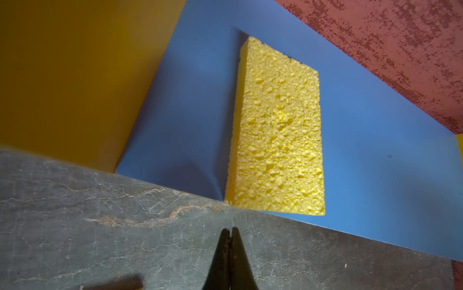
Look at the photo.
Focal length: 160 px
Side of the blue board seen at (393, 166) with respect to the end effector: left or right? right
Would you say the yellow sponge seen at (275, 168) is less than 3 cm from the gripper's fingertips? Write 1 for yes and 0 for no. 0
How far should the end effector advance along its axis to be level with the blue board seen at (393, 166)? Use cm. 10.1
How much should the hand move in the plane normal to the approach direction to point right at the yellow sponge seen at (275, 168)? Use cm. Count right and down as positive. 3.1, -2.3
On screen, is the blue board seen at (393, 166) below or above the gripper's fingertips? above
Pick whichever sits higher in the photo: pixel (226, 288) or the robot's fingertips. the robot's fingertips
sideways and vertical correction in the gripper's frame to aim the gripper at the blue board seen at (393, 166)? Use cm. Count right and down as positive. 19.7, 2.3
